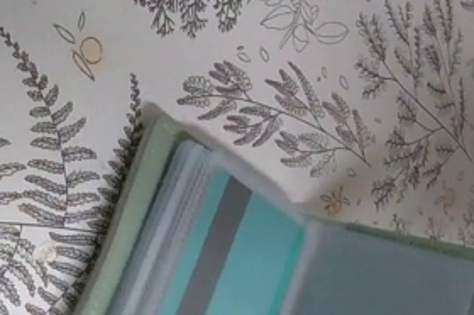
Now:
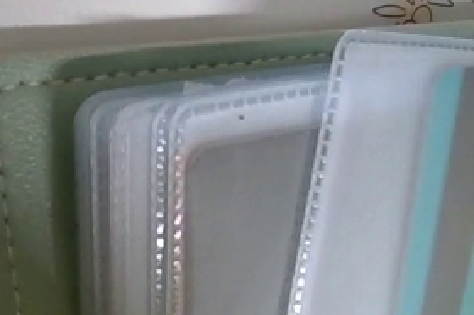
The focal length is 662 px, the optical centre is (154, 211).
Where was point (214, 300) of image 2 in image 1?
[254, 286]
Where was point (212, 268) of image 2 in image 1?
[257, 272]
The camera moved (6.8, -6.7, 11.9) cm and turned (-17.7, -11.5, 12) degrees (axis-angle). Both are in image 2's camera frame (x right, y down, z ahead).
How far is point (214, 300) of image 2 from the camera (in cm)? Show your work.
Match in image 1: (254, 286)
Lens distortion: small
Without the rotation = (254, 286) rotated by (17.7, 11.5, -12) degrees = (392, 40)
Parallax in y = 40 − 300 = -260 px
Pixels from centre = 40 − 211 = -171 px
Depth = (focal length × move down − pixels from centre × move ahead) / parallax = (662 × (-6.7) − (-171) × 11.9) / (-260) = (-4435.4 − (-2034.9)) / (-260) = -2400.5 / (-260) = 9.2 cm
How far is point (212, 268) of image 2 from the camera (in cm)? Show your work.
Match in image 1: (257, 272)
Lens distortion: small
Without the rotation = (257, 272) rotated by (17.7, 11.5, -12) degrees = (393, 24)
Parallax in y = 24 − 268 = -244 px
Pixels from centre = 24 − 211 = -187 px
Depth = (focal length × move down − pixels from centre × move ahead) / parallax = (662 × (-6.7) − (-187) × 11.9) / (-244) = (-4435.4 − (-2225.3)) / (-244) = -2210.1 / (-244) = 9.1 cm
